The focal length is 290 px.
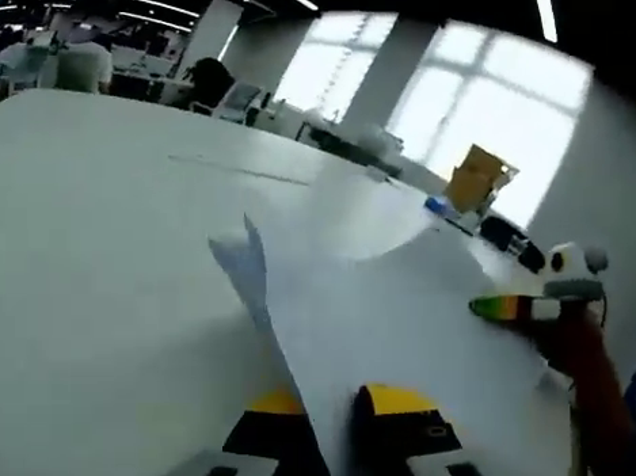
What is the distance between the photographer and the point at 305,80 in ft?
12.636

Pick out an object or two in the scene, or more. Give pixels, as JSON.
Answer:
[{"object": "white table", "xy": [52, 280]}]

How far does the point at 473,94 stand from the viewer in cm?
218.7

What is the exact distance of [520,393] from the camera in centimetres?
19.8

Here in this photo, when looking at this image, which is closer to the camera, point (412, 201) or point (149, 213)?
point (149, 213)

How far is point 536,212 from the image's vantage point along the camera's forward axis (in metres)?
1.823

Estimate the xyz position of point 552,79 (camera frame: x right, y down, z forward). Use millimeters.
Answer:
(2049, -1472, 1598)

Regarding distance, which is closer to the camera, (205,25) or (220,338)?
(220,338)

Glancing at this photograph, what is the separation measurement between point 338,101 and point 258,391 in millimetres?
3783

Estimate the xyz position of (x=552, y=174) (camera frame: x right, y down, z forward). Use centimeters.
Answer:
(189.5, -55.5, 171.0)

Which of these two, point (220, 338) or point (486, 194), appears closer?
point (220, 338)

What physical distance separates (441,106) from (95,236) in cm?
296.3

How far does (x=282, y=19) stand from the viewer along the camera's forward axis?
4.480m

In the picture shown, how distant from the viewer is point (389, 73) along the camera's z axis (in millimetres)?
2827

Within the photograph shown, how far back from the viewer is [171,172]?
0.323 metres

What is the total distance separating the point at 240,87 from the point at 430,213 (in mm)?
2084

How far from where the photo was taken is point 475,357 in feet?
0.712

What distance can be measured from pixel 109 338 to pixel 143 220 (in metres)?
0.128
